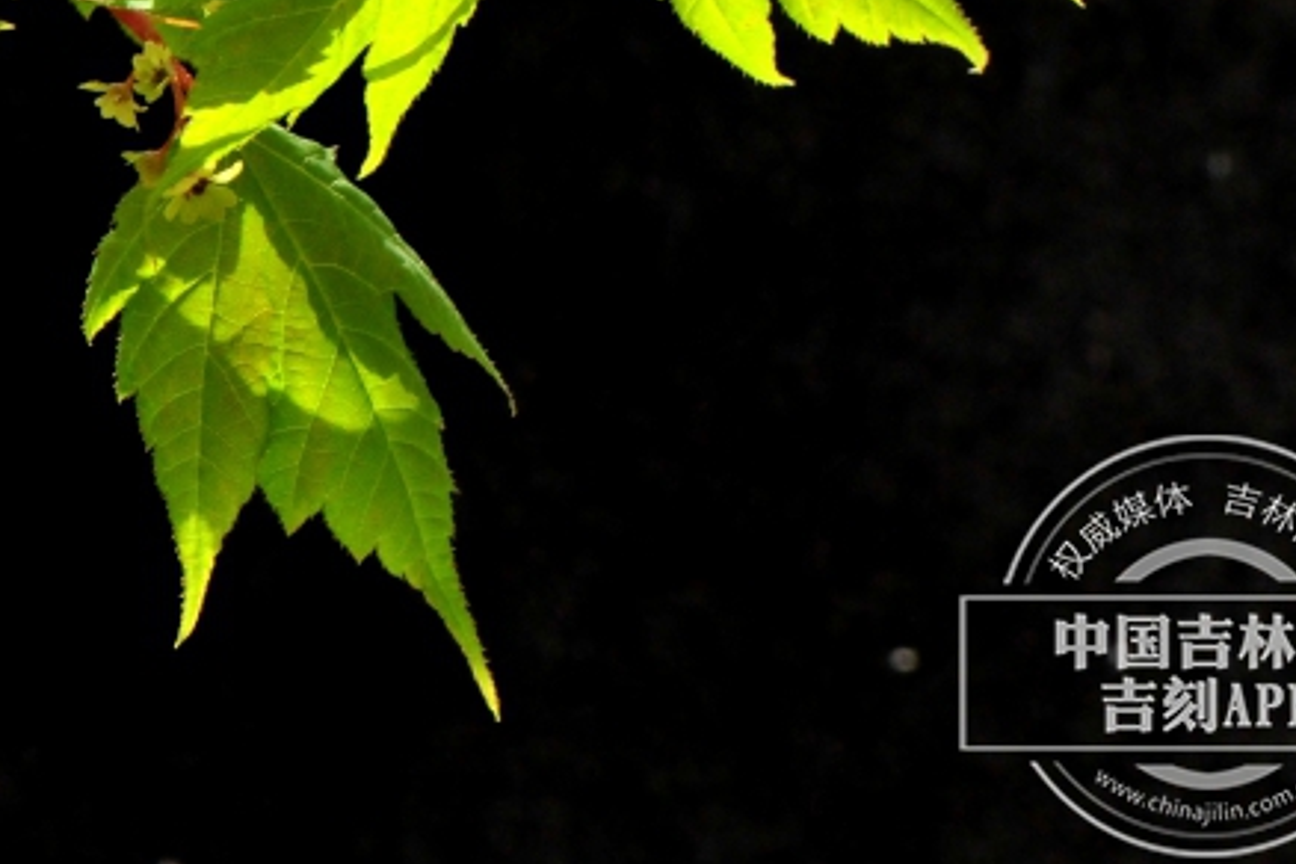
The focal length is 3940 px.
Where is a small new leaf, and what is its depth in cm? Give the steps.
Position in the image: (285, 368)
Opposite edges: (161, 190), (492, 705)
Size in pixels = √((492 - 161)² + (705 - 190)²) = 612 px
True size ≈ 5.8 cm
Distance = focal length · true size / size in pixels = 3940 · 5.8 / 612 = 37.3 cm
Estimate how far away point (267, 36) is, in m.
0.352
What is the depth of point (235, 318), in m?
0.376
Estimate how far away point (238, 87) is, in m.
0.351
